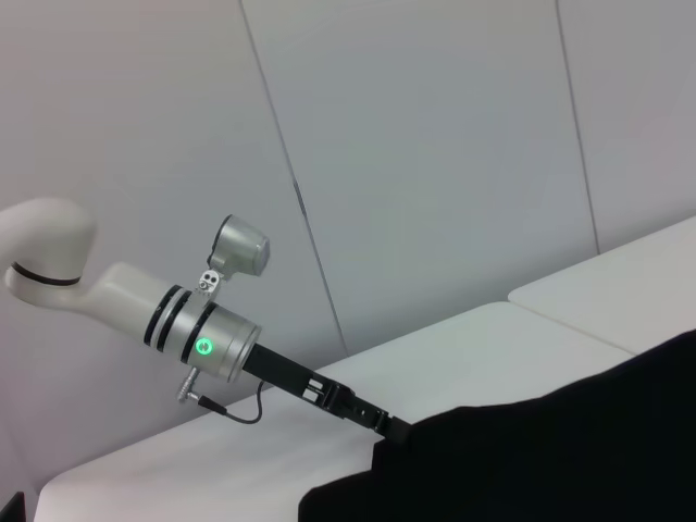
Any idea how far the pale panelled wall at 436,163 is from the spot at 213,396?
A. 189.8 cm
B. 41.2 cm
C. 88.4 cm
B
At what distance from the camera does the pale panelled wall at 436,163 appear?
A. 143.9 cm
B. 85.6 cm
B
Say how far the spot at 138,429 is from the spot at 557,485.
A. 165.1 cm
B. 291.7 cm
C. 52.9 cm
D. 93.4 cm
C
